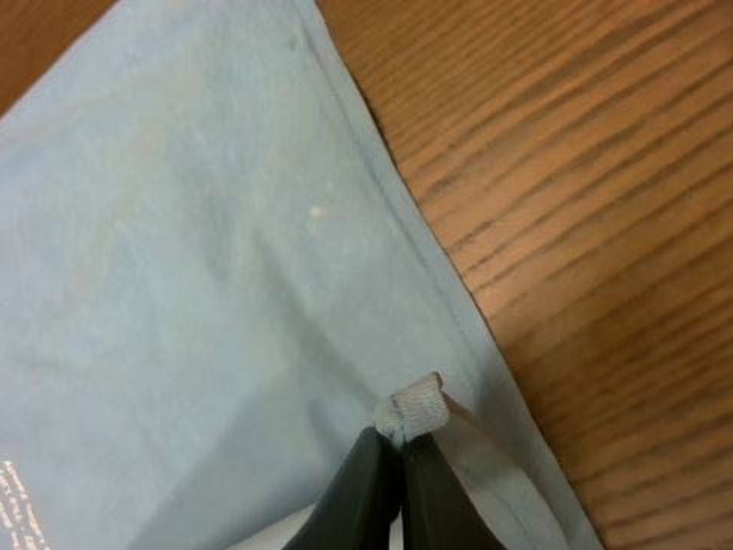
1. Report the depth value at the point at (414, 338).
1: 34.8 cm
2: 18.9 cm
2: 18.9 cm
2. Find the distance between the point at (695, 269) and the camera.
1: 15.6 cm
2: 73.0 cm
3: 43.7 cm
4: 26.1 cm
1: 15.6 cm
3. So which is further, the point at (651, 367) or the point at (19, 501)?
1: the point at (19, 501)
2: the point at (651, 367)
1: the point at (19, 501)
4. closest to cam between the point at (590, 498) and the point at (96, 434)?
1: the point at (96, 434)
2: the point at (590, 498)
2: the point at (590, 498)
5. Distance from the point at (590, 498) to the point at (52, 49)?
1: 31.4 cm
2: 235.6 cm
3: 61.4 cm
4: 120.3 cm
1: 31.4 cm
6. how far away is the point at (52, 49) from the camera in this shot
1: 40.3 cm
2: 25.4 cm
2: 25.4 cm
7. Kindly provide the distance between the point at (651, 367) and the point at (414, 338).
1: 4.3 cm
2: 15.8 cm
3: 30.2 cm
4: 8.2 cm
4: 8.2 cm
